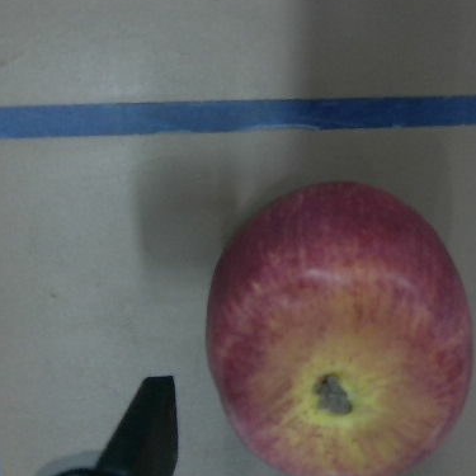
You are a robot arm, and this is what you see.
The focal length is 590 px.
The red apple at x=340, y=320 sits 0.03 m from the gripper's fingertips.
